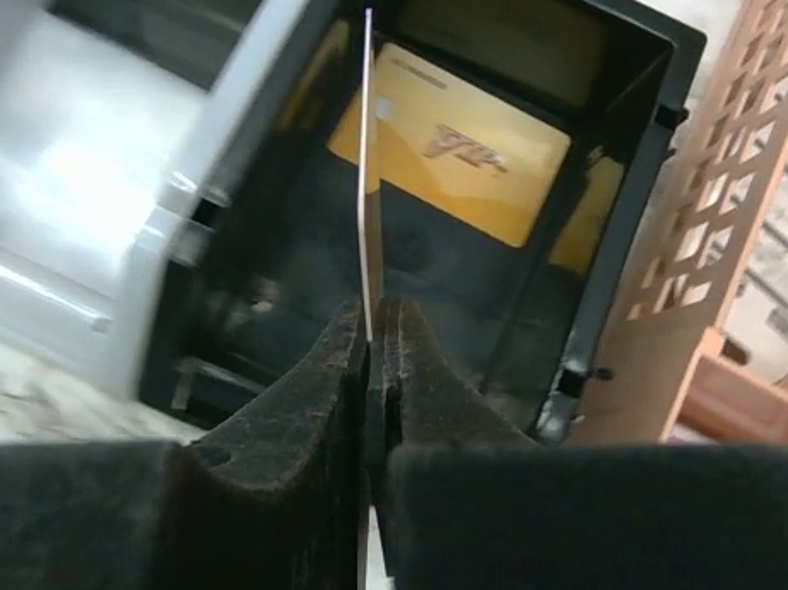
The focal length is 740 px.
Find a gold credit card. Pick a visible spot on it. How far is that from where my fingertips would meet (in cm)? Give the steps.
Where the fingertips would meet: pixel (380, 312), depth ≈ 14.9 cm
Gold credit card: pixel (470, 154), depth ≈ 29.8 cm
Forward = object depth - fingertip depth = 29.8 - 14.9 = 14.9 cm
Right of the fingertips ≈ 3.0 cm
Down from the fingertips ≈ -4.5 cm
Straight-line distance = √(forward² + right² + down²) = √(14.9² + 3.0² + (-4.5)²) = 15.9 cm
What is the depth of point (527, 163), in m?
0.30
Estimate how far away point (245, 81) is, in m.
0.22
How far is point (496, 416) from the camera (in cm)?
8.8
